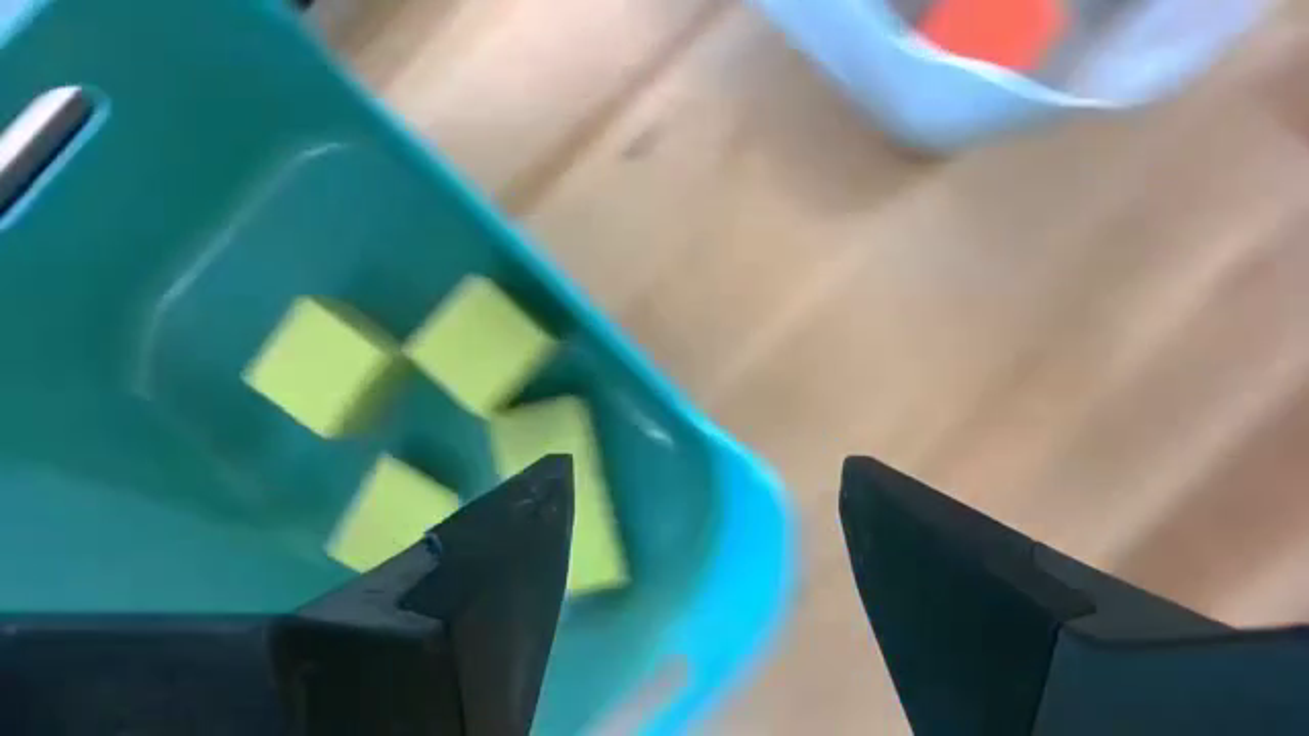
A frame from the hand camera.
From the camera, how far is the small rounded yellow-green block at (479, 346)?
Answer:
I'd estimate 7.2in.
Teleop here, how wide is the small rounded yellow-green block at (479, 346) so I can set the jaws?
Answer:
Best guess: 1.2in.
